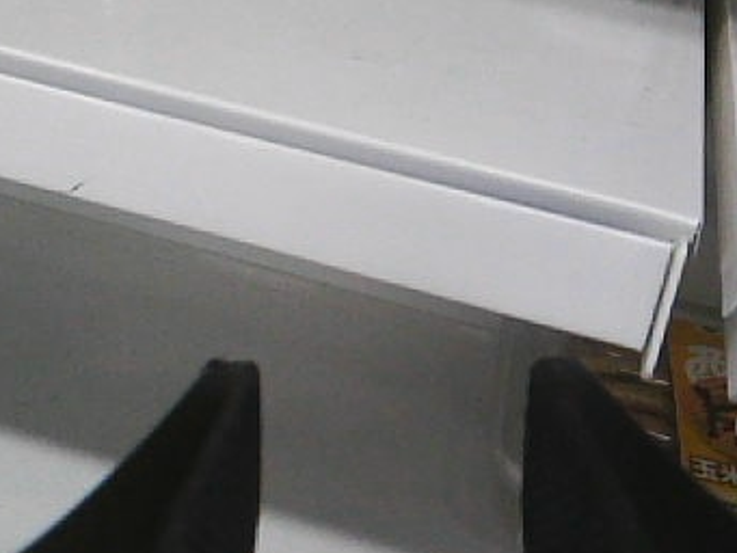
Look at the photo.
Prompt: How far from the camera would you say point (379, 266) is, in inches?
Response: I'd say 10.9 inches.

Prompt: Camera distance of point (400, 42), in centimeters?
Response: Roughly 33.5 centimeters from the viewpoint.

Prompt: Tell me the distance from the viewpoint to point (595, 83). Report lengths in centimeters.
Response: Point (595, 83) sits about 32.7 centimeters away.

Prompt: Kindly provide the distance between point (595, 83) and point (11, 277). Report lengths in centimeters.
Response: About 48.5 centimeters apart.

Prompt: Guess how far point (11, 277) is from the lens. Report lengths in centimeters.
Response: It's 70.3 centimeters away.

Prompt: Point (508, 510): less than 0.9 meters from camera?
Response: Yes.

